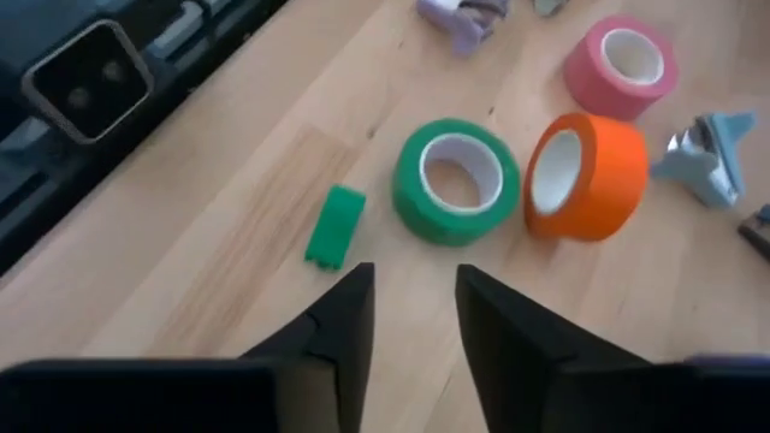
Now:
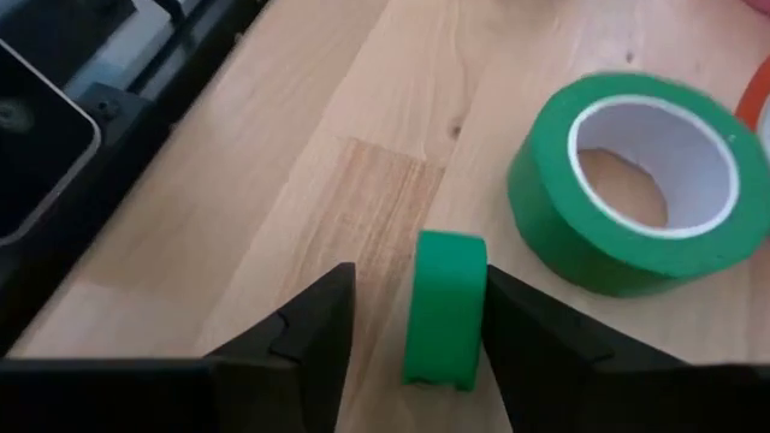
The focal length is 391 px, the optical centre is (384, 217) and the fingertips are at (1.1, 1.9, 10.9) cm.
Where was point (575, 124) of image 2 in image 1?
[428, 145]
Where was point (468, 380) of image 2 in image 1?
[339, 264]
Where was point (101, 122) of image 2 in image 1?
[155, 79]
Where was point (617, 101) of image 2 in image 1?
[454, 136]
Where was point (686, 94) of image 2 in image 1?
[491, 140]
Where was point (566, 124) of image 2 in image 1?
[422, 145]
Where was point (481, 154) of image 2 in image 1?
[383, 151]
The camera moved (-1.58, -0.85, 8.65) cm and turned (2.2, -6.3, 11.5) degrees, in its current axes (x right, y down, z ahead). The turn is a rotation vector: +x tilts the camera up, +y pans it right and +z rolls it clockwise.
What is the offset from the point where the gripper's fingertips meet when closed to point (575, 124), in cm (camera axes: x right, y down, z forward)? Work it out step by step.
Same point in image 1: (428, 145)
Lens distortion: small
Corrected for the turn = (428, 145) rotated by (-2.2, 6.3, -11.5) degrees = (457, 148)
Parallax in x = 457 − 575 = -118 px
Pixels from centre = 457 − 384 = 73 px
Depth = (focal length × move right − pixels from centre × move ahead) / parallax = (391 × (-1.58) − 73 × 8.65) / (-118) = (-617.78 − 631.45) / (-118) = -1249.23 / (-118) = 10.6 cm
Right of the camera = (x − centre x) × depth / focal length = (575 − 384) × 10.6 / 391 = 5.2 cm
Down from the camera = (y − centre y) × depth / focal length = (124 − 217) × 10.6 / 391 = -2.5 cm
Offset = (right, down, depth) − fingertips = (5.2, -2.5, 10.6) − (1.1, 1.9, 10.9) = (4.1, -4.4, -0.3) cm
If I closed now, would that point be between the fingertips? no
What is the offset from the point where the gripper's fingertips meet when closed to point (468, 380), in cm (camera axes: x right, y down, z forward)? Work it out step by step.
Same point in image 1: (339, 264)
Lens distortion: small
Corrected for the turn = (339, 264) rotated by (-2.2, 6.3, -11.5) degrees = (394, 283)
Parallax in y = 283 − 380 = -97 px
Pixels from centre = 283 − 217 = 66 px
Depth = (focal length × move down − pixels from centre × move ahead) / parallax = (391 × (-0.85) − 66 × 8.65) / (-97) = (-332.35 − 570.9) / (-97) = -903.25 / (-97) = 9.3 cm
Right of the camera = (x − centre x) × depth / focal length = (468 − 384) × 9.3 / 391 = 2.0 cm
Down from the camera = (y − centre y) × depth / focal length = (380 − 217) × 9.3 / 391 = 3.9 cm
Offset = (right, down, depth) − fingertips = (2.0, 3.9, 9.3) − (1.1, 1.9, 10.9) = (0.9, 2.0, -1.6) cm
If I closed now, would that point be between the fingertips? maybe
